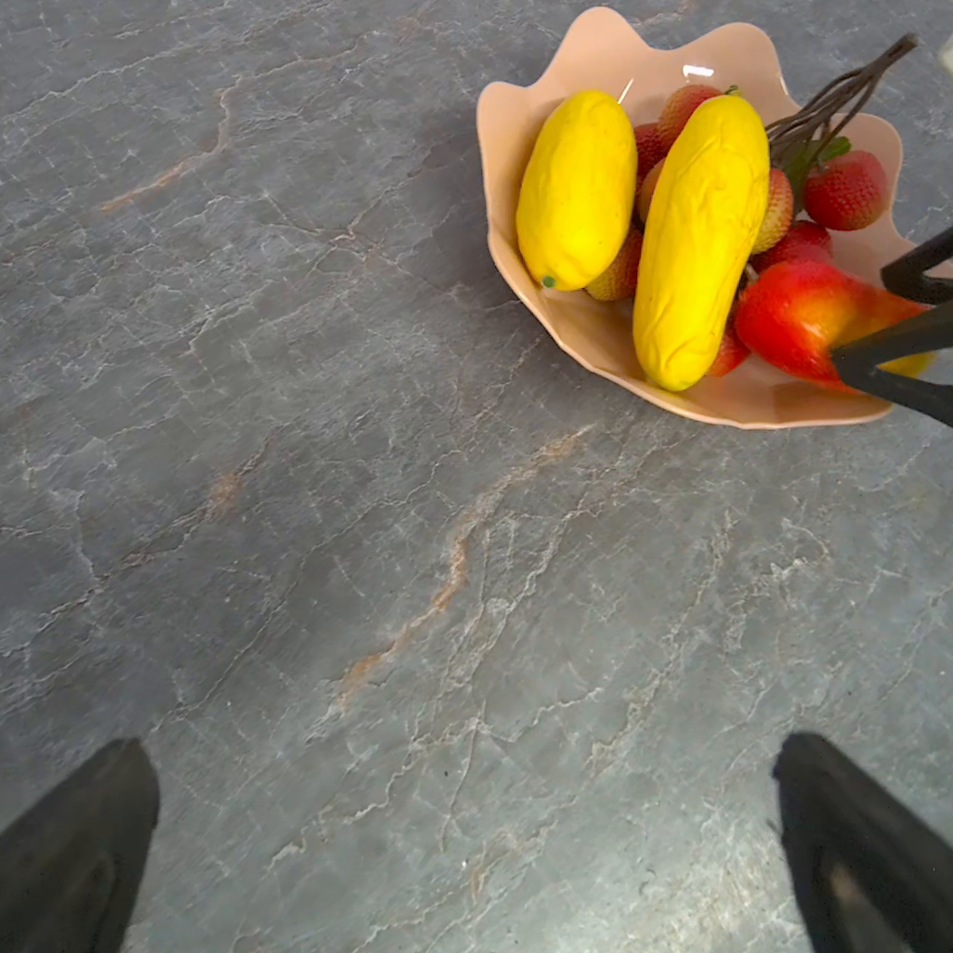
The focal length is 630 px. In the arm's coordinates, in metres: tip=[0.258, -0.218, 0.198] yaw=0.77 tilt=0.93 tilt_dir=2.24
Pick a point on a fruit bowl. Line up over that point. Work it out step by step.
Fruit bowl: pixel (604, 59)
Where the gripper would land: (376, 764)
Gap right in the picture ≈ 0.111 m
Gap up in the picture ≈ 0.340 m
Picture right, in the arm's axes = (cos(yaw), sin(yaw)) = (cos(0.77), sin(0.77)) = (0.718, 0.696)
Picture up, in the arm's axes = (-sin(yaw), cos(yaw)) = (-0.696, 0.718)
Move = gap right * picture right + gap up * picture up = 0.111 * (0.718, 0.696) + 0.340 * (-0.696, 0.718) = (-0.157, 0.321) m
Target = tip + move = (0.258, -0.218) + (-0.157, 0.321) = (0.101, 0.103) m
Length of the move = sqrt((-0.157)^2 + 0.321^2) = 0.357 m
Lined up before the move (within 0.02 m)? 0.357 >= 0.02, so no
